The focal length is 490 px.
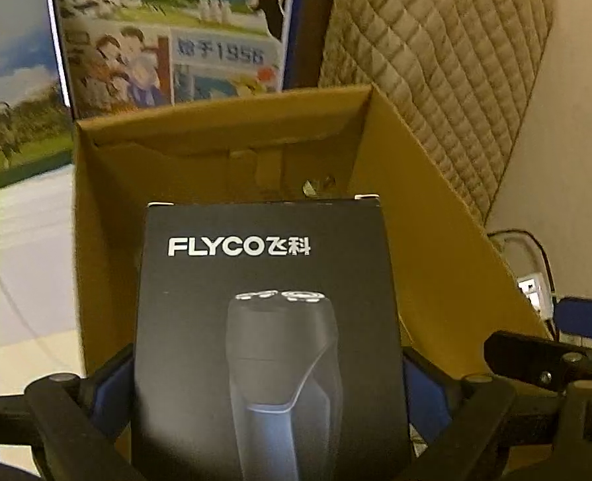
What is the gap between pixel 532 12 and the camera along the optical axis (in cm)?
59.4

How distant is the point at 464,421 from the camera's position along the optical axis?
0.083m

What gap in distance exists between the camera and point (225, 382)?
0.126 m

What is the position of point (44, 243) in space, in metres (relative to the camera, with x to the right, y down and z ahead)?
(-0.211, 0.003, 0.377)

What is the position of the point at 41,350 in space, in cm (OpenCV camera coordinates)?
(-18.4, 8.1, 31.8)

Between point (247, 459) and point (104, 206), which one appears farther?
point (104, 206)

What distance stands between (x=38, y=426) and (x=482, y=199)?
855 millimetres

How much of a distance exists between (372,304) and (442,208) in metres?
0.173

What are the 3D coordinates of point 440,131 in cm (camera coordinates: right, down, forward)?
(21.1, -15.7, 68.4)

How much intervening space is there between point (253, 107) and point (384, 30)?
29.0 cm

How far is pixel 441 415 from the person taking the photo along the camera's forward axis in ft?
0.358

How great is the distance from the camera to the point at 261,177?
369 mm

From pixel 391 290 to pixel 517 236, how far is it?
2.584 ft

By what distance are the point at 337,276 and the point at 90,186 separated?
217 millimetres

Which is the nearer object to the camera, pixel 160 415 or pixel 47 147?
pixel 160 415

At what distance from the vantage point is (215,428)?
0.121 meters

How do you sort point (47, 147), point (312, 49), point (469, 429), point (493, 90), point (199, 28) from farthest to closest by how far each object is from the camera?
point (493, 90)
point (312, 49)
point (47, 147)
point (199, 28)
point (469, 429)

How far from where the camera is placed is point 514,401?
9.1cm

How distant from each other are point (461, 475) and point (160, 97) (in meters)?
0.434

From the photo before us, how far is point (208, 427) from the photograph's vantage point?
4.76 inches

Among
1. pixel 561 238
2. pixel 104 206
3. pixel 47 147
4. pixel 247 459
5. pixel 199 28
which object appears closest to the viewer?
pixel 247 459

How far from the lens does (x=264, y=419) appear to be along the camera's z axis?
0.402 ft

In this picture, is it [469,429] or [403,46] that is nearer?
[469,429]
